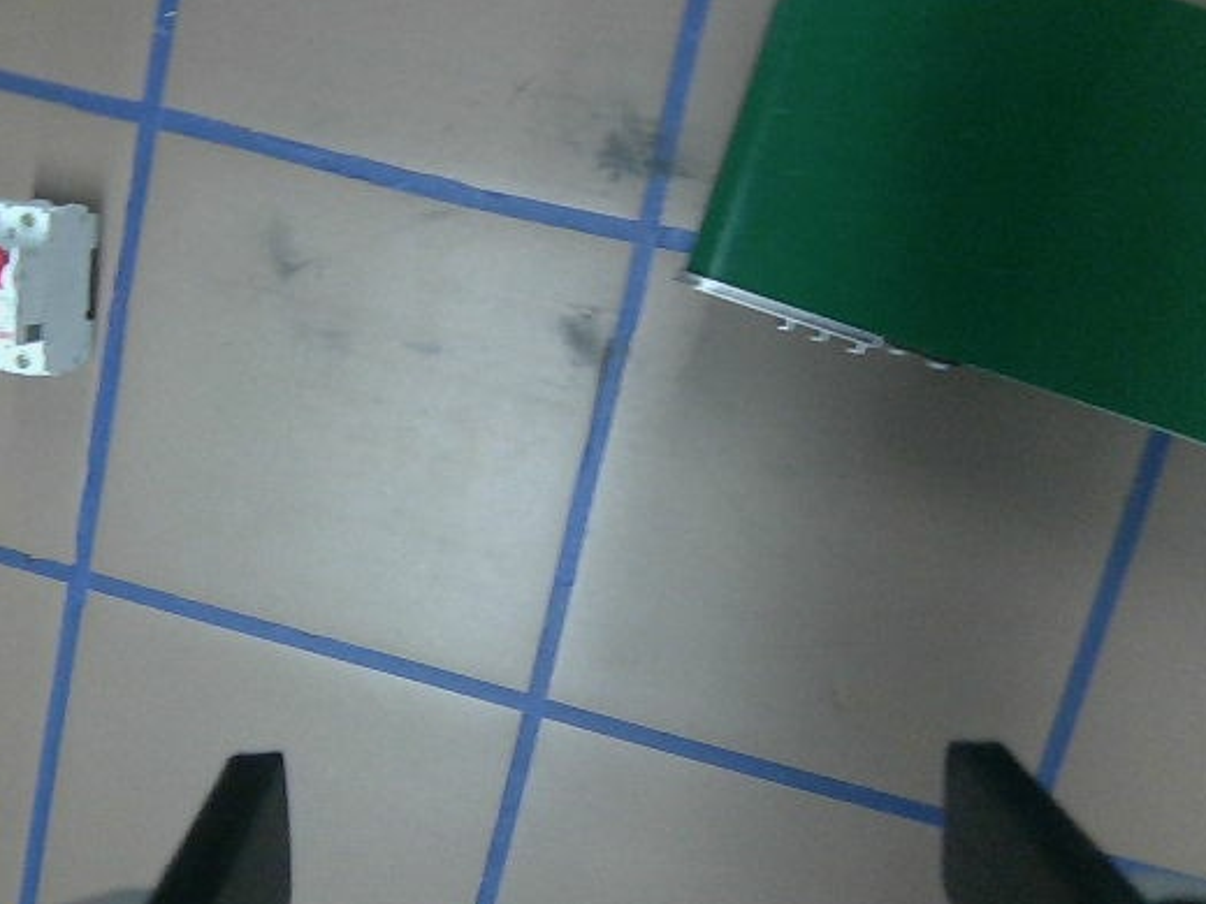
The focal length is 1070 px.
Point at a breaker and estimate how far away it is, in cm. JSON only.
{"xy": [19, 286], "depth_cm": 47.3}
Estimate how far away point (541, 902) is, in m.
0.55
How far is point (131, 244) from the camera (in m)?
0.52
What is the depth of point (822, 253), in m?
0.41
